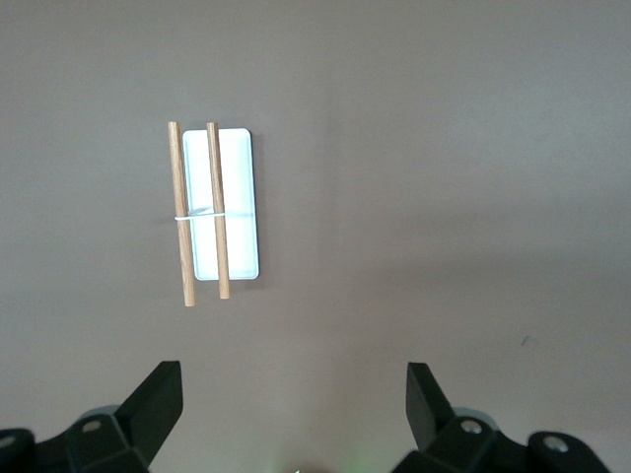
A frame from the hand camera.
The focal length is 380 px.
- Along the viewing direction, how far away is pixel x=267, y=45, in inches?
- Pixel x=267, y=45 sits about 22.8 inches away.
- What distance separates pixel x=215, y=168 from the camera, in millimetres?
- 505 millimetres or so.
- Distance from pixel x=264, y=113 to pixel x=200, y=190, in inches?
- Just about 6.2 inches.
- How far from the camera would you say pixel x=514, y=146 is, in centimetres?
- I'd say 59.3 centimetres.
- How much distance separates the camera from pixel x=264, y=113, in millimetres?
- That's 594 millimetres.
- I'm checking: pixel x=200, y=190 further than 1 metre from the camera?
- no
